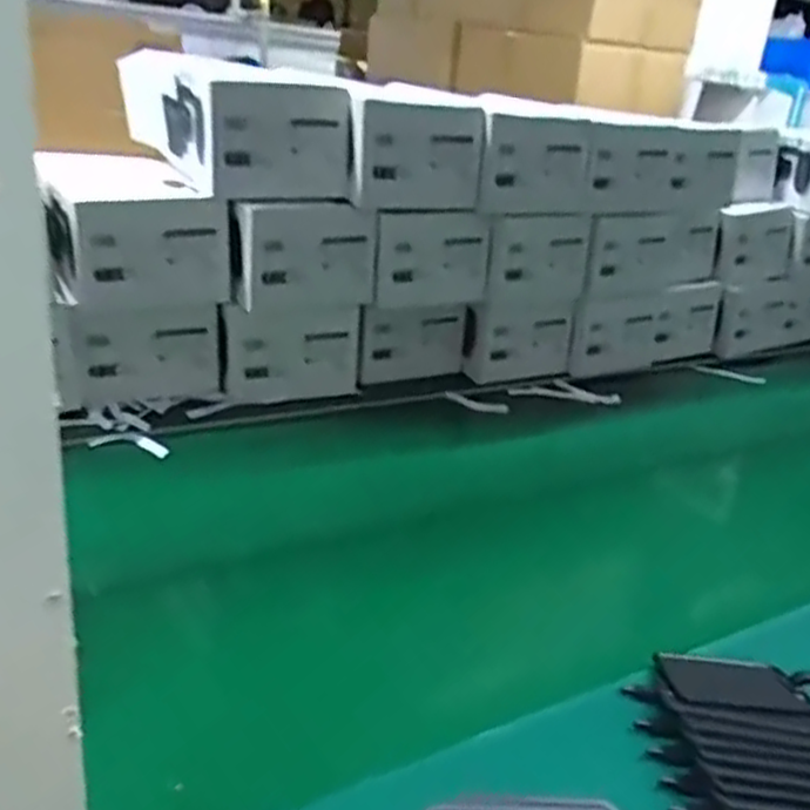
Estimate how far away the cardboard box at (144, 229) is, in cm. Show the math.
Endpoints: (47, 229), (229, 229)
Actual size ≈ 19.3 cm
Size in the image = 229 - 47 = 182 px
Focal length ≈ 830 px
Depth = focal length * actual size / size in the image = 830 * 19.3 / 182 = 88.0 cm
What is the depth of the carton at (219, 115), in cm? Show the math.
Endpoints: (125, 113), (350, 149)
Actual size ≈ 26.2 cm
Size in the image = sqrt((350 - 125)^2 + (149 - 113)^2) = 228 px
Depth = focal length * actual size / size in the image = 830 * 26.2 / 228 = 95.4 cm
